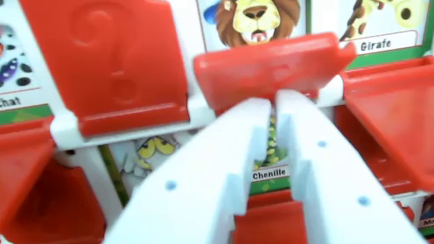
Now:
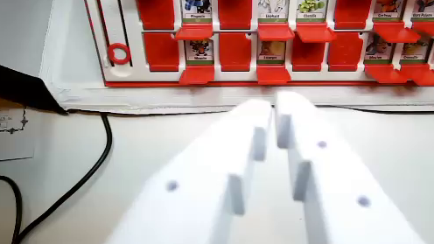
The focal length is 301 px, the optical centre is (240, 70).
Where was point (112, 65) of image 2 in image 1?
out of view
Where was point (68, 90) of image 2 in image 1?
out of view
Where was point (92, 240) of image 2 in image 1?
out of view
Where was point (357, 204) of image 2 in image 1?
on the gripper
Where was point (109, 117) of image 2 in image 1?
out of view
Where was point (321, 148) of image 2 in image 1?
on the gripper
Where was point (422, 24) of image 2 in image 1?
out of view
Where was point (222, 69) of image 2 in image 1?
out of view
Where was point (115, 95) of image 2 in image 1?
out of view
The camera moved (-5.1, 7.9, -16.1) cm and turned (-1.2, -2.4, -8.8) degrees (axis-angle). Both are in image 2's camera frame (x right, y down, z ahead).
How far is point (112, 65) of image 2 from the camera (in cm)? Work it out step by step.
Same point in image 1: out of view, so can't triangulate
Estimated depth ≈ 26.9 cm
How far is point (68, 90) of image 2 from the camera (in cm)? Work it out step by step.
Same point in image 1: out of view, so can't triangulate
Estimated depth ≈ 28.5 cm
